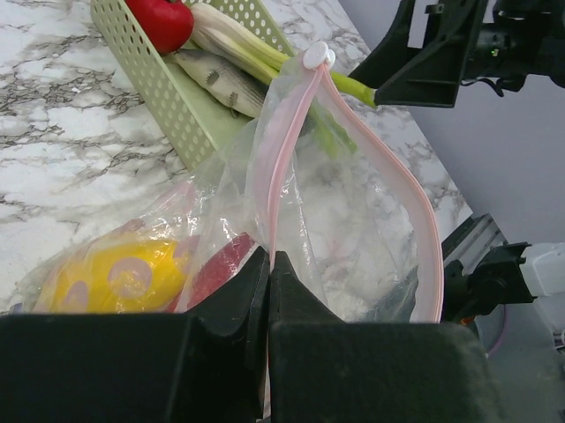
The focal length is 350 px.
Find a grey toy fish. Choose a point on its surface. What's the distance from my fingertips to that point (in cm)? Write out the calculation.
Where the fingertips would meet: at (270, 259), depth: about 14.9 cm
Grey toy fish: at (232, 87), depth: about 45.5 cm
Ahead = object depth - fingertip depth = 45.5 - 14.9 = 30.6 cm
Right of the fingertips: about -6.3 cm
Down from the fingertips: about -18.8 cm
Distance = sqrt(ahead^2 + right^2 + down^2) = sqrt(30.6^2 + (-6.3)^2 + (-18.8)^2) = 36.5 cm
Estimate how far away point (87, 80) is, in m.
0.392
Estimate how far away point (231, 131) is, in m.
0.470
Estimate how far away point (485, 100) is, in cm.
69.9
